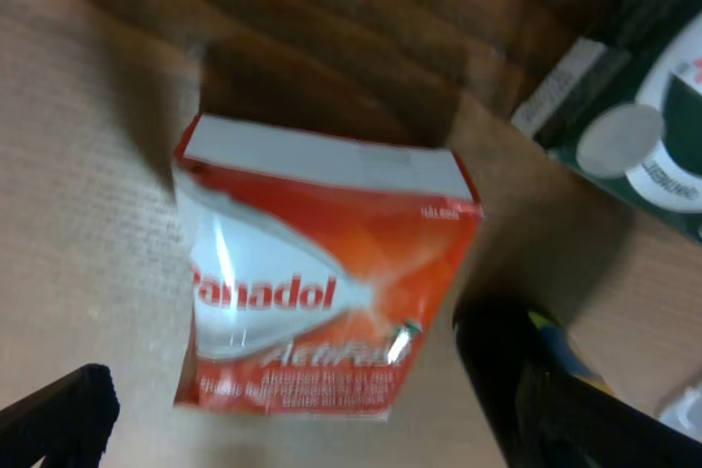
In the wrist view, how should the gripper be shifted to sit in line with the green Zam-Buk box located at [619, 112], in mm? Positive means left and up.
-70, 56

Do you know how far the fingertips are from the packet located at [330, 220], in mm?
37

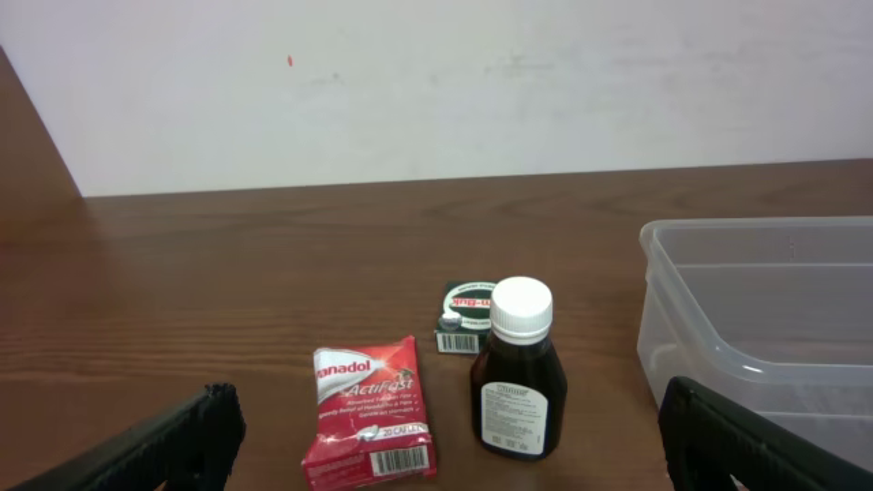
In the wrist view, how should the gripper be shifted to sit in line with the red Panadol pack, in mm? Positive means left and up.
36, -129

Do you know how far the fingertips are from the container located at [756, 326], in mm?
327

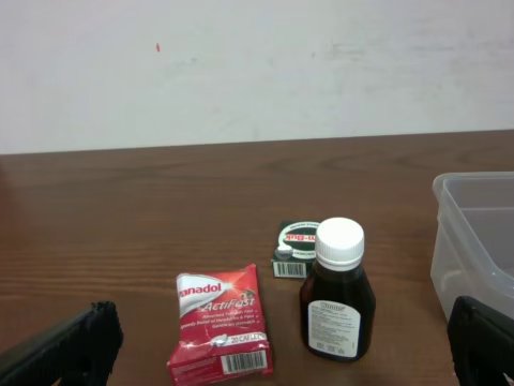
In the wrist view, how should the gripper be shifted to sit in line with the red Panadol pack, in mm? Count left and up as positive.
36, -129

Do you know how far the fingertips are from the white cap, in mm?
125

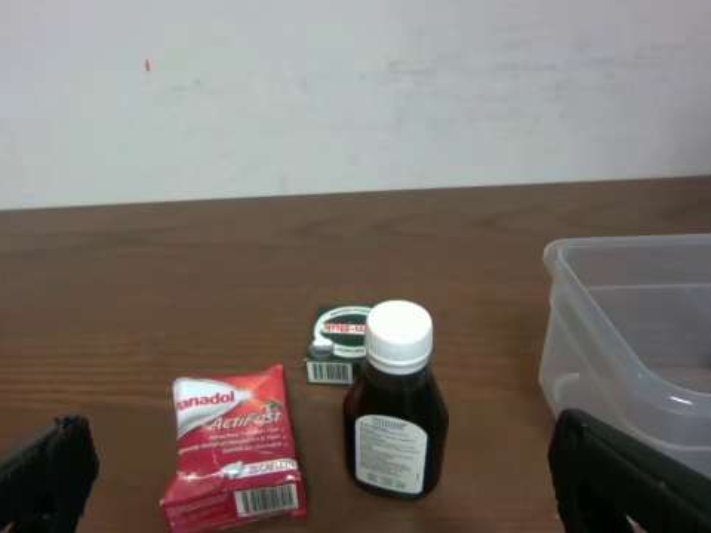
In the wrist view, how should the gripper be shifted to sit in line with the red Panadol pack, in mm? Count left and up as positive.
36, -129

Do you know how far the fingertips are from the container located at [656, 296], in mm?
300

